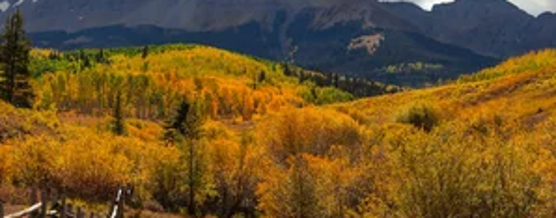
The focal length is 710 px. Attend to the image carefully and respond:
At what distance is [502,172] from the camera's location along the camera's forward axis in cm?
2146

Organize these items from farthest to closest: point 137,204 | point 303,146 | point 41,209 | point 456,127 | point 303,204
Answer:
point 303,146
point 137,204
point 303,204
point 456,127
point 41,209

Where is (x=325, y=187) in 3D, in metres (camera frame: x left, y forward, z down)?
(-2.56, 37.84, 4.13)

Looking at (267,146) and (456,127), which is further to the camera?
(267,146)

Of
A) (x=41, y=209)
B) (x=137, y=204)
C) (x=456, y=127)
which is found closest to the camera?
(x=41, y=209)

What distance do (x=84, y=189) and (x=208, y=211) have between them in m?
10.6

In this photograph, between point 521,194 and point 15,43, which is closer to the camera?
point 521,194

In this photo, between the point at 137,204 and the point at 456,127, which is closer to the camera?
the point at 456,127

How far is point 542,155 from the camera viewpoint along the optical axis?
71.6ft

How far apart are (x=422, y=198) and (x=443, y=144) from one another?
5.88 feet

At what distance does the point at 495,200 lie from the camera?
21.2 meters

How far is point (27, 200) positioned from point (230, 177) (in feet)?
55.8

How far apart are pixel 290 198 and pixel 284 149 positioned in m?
27.2

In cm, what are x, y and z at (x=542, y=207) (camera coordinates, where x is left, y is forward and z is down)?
(-785, 2069, 296)

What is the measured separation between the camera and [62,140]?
50484 millimetres

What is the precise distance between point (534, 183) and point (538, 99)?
55.2 meters

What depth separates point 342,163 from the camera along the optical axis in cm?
4688

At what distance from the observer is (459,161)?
21.5 m

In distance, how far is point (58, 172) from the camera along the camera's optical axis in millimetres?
41983

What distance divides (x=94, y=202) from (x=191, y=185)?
8470 millimetres

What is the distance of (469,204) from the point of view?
69.7 feet

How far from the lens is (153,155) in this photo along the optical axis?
166 feet

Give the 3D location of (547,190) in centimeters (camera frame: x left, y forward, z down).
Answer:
(-792, 2039, 243)
